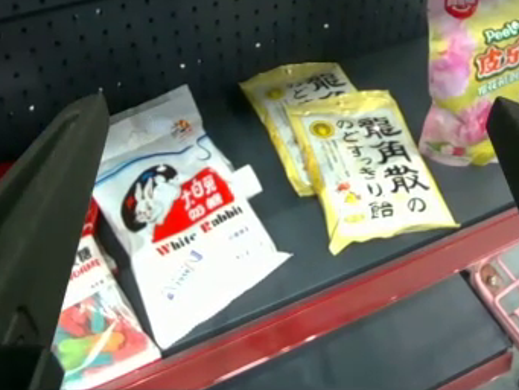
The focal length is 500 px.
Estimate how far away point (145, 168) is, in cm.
48.6
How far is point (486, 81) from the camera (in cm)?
49.2
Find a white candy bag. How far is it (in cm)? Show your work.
Position in the image: (192, 235)
Edges: (121, 243), (232, 176)
Size in pixels = sqrt((232 - 121)^2 + (243 - 176)^2) = 130 px
Physical size ≈ 11.9 cm
Depth = focal length * physical size / size in pixels = 500 * 11.9 / 130 = 45.8 cm
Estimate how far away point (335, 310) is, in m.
0.467
